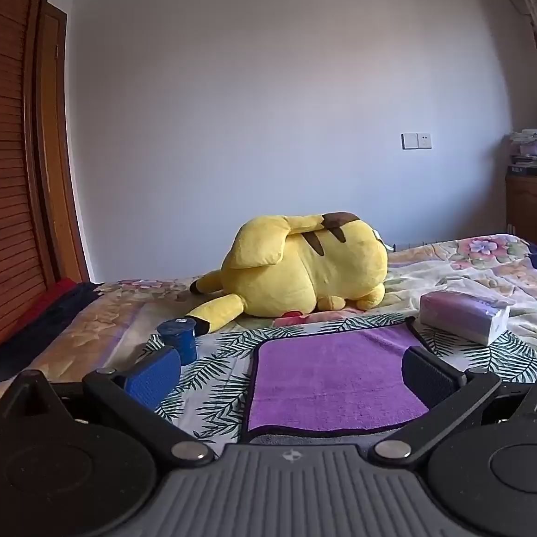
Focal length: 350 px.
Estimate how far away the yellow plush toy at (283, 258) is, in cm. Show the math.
Real size: about 21.2 cm
Opposite edges: (277, 215), (291, 311)
Size in pixels = sqrt((291 - 277)^2 + (311 - 215)^2) = 97 px
Depth = focal length * real size / size in pixels = 350 * 21.2 / 97 = 76.5 cm
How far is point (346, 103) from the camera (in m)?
1.591
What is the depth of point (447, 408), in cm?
7.4
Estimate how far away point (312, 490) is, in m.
0.051
